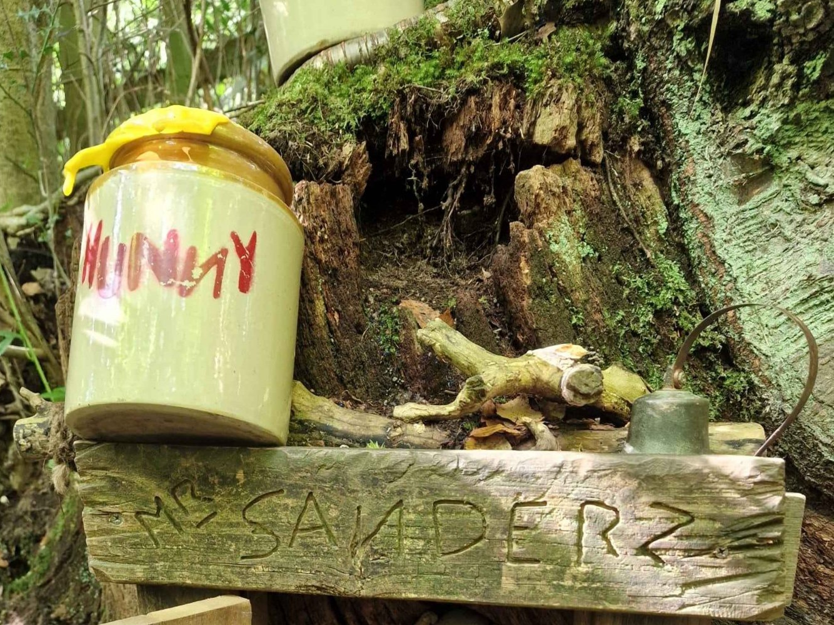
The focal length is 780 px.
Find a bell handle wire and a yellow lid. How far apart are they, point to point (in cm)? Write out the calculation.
Bell handle wire: pixel (813, 364), depth ≈ 62.2 cm
Yellow lid: pixel (139, 130), depth ≈ 66.9 cm
Offset in the image plane ≈ 58.8 cm
Depth offset = 66.9 - 62.2 = 4.7 cm
Straight-line distance = sqrt(offset in the image plane^2 + depth offset^2) = sqrt(58.8^2 + 4.7^2) = 59.0 cm
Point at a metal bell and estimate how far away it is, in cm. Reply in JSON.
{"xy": [689, 409], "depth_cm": 63.3}
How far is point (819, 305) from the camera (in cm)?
73.3
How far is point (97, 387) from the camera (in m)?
0.628
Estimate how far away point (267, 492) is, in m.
0.685
